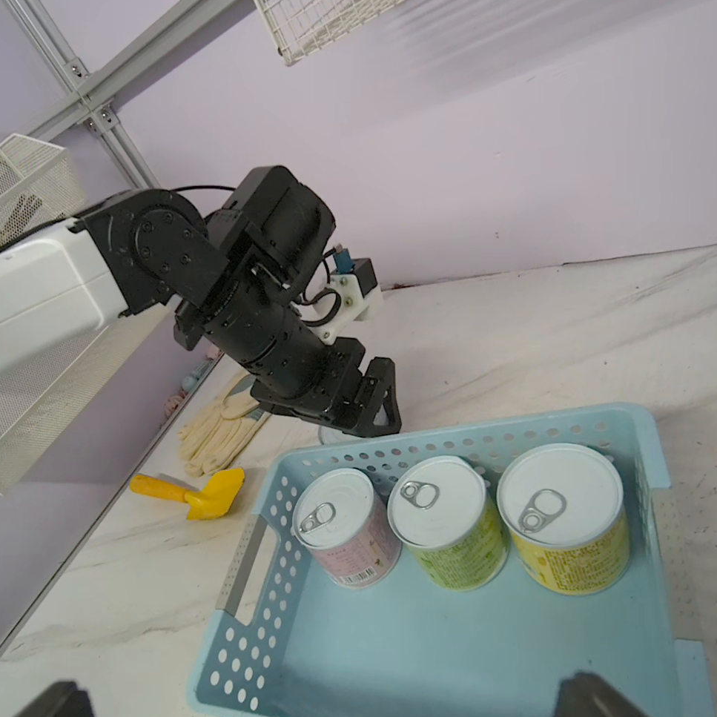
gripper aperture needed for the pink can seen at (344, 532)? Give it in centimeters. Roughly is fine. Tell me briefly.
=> The span of the pink can seen at (344, 532) from edge to edge is 7 cm.
